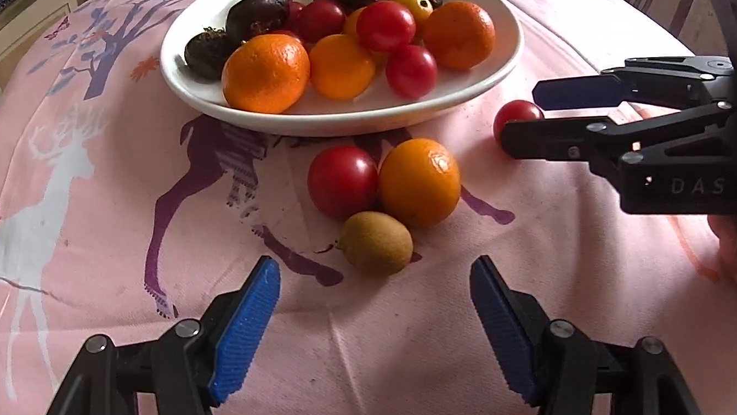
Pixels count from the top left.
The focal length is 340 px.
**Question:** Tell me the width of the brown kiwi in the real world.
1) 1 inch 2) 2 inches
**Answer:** 1

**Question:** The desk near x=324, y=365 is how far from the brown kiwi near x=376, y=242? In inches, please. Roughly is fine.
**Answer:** 2 inches.

